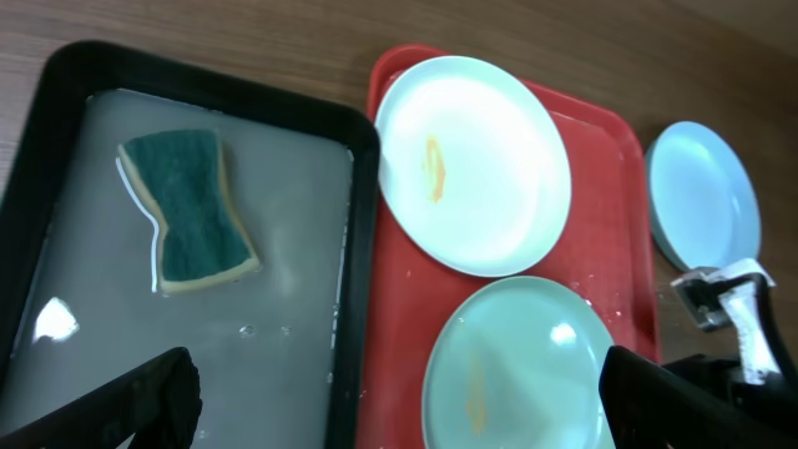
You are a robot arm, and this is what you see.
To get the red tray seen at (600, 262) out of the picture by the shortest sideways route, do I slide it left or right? right
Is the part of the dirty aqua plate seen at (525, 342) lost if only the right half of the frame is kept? no
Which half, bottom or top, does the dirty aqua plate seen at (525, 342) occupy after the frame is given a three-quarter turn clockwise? top
